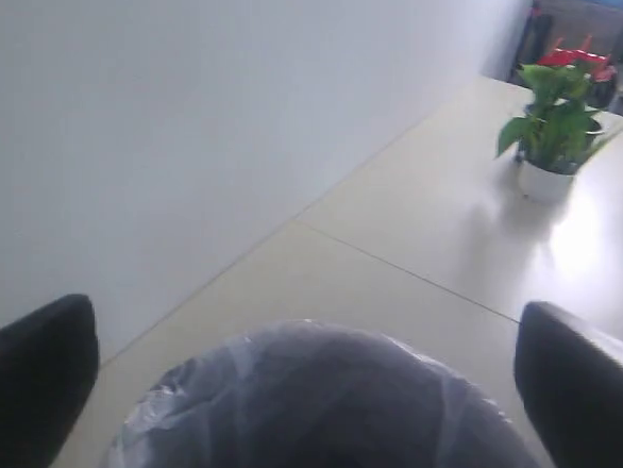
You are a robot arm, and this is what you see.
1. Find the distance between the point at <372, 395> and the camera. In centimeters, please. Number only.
41.0
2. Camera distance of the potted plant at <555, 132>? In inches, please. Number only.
31.0
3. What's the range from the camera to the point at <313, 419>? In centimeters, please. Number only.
41.9
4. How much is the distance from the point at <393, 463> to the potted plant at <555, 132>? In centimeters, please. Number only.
59.4
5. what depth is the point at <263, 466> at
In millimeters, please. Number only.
410
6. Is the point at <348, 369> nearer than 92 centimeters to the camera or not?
Yes.
